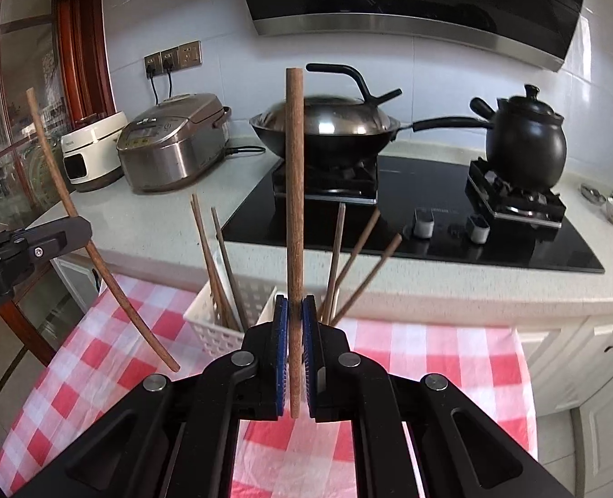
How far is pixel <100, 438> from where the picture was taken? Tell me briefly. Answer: Pixel <100, 438> appears at a camera distance of 4.3 cm.
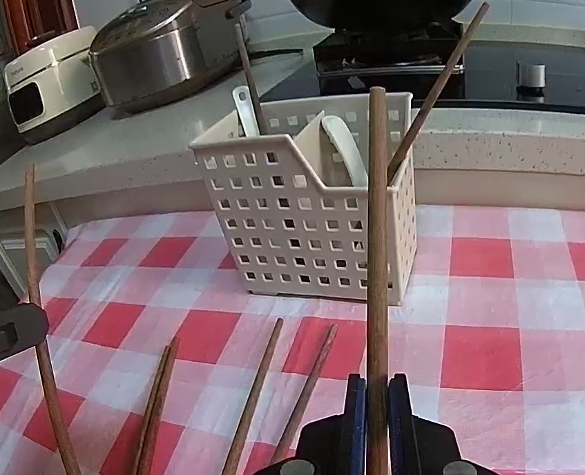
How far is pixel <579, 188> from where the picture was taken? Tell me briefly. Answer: Pixel <579, 188> appears at a camera distance of 35.6 cm.
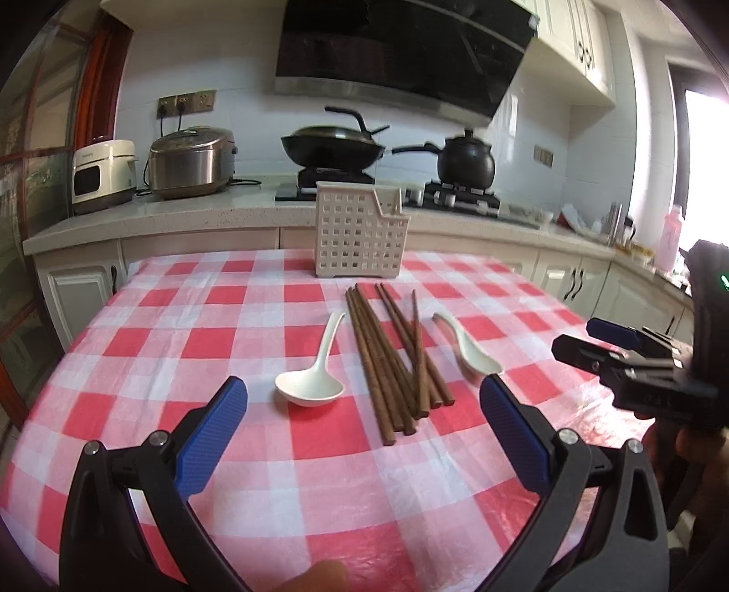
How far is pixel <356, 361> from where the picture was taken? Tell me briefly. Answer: Pixel <356, 361> appears at a camera distance of 27.5 cm.
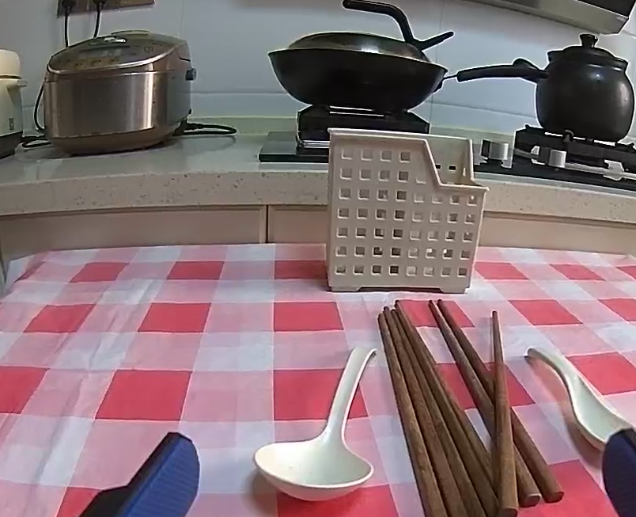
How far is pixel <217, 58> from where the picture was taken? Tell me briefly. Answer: Pixel <217, 58> appears at a camera distance of 106.4 cm.
